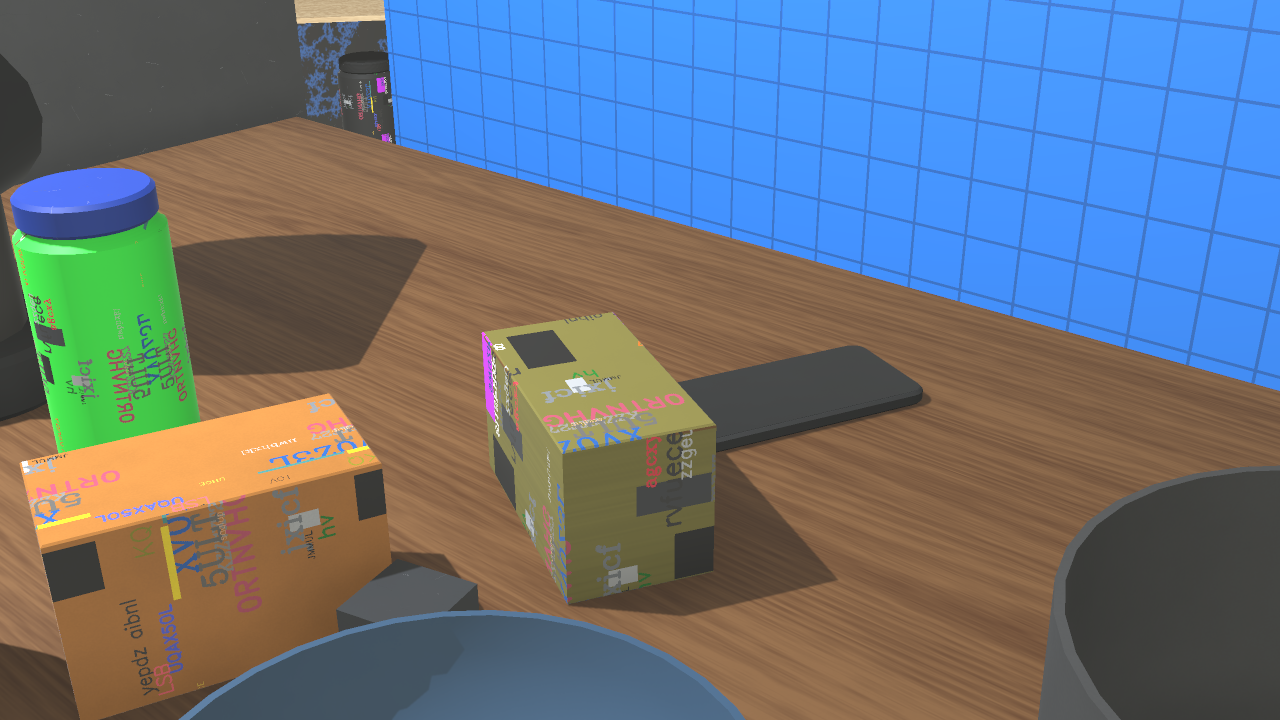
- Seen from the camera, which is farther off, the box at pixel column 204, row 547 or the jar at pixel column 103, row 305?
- The jar
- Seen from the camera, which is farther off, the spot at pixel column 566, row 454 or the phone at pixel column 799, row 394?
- The phone at pixel column 799, row 394
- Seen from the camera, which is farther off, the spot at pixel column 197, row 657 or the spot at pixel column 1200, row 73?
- The spot at pixel column 1200, row 73
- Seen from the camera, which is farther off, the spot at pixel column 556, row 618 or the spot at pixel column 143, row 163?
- The spot at pixel column 143, row 163
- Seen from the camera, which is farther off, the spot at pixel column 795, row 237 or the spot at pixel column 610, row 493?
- The spot at pixel column 795, row 237
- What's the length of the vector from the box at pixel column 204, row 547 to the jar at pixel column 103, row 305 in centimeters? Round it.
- 16 cm
